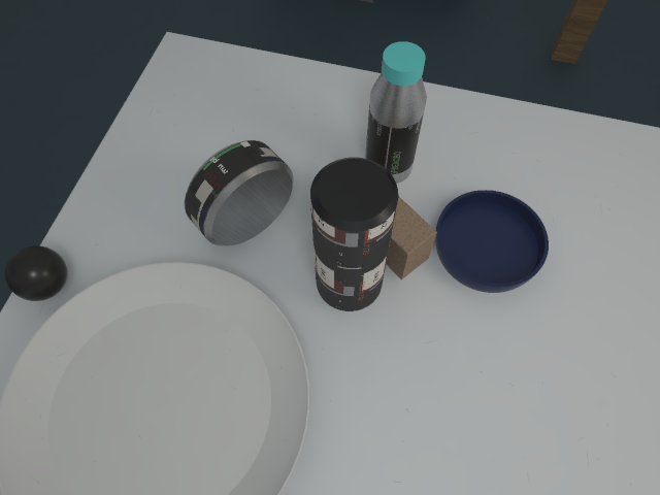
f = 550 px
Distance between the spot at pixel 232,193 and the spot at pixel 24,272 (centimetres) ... 16.6
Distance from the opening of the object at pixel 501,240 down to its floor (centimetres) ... 1.3
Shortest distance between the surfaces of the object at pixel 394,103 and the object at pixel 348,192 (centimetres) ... 7.5
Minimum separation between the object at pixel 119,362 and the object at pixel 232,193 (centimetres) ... 1.7
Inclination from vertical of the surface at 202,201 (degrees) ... 40
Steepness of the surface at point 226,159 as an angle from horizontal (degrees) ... 2
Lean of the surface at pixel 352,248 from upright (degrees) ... 0
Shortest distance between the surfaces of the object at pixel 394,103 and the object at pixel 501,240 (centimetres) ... 4.8
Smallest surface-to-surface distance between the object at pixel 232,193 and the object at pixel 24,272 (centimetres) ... 10.2
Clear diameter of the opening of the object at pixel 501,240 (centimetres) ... 8.4
